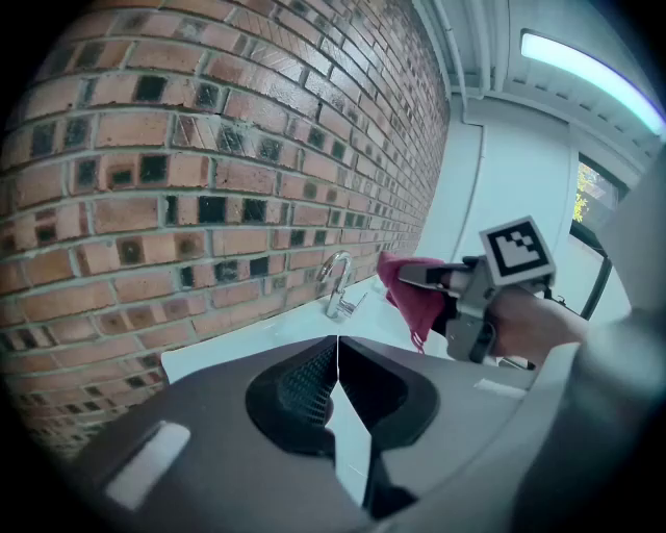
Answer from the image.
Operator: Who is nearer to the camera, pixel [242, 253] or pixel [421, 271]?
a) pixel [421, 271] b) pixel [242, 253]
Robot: a) pixel [421, 271]
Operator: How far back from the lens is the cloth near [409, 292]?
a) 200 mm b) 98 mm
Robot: a) 200 mm
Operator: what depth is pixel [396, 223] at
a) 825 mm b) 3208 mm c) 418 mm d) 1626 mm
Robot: a) 825 mm
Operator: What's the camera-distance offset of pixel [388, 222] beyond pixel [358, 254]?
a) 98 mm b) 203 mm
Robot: a) 98 mm
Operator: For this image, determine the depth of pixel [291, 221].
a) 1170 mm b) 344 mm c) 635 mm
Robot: b) 344 mm
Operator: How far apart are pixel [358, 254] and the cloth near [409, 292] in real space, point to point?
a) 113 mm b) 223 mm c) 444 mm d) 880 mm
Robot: c) 444 mm
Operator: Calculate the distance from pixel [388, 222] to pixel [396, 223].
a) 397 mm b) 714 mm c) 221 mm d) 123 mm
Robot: d) 123 mm
